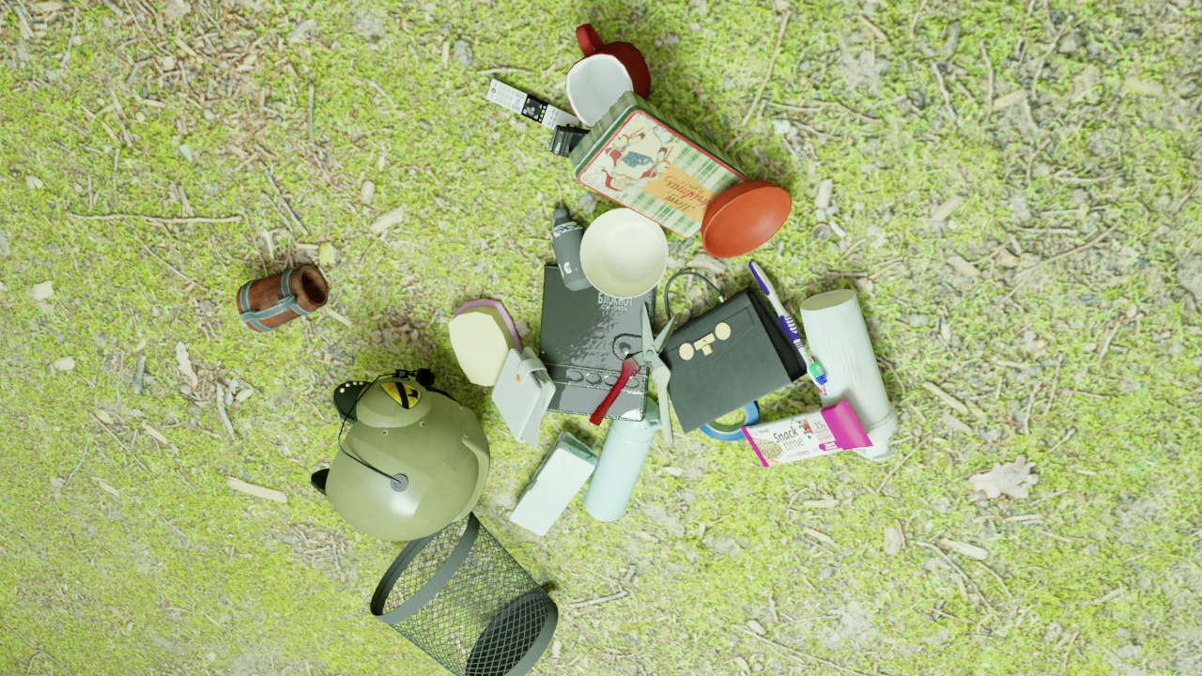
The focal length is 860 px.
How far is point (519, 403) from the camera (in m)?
1.187
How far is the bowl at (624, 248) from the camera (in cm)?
112.5
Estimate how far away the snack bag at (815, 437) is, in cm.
115.3
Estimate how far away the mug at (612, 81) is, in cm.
102.1
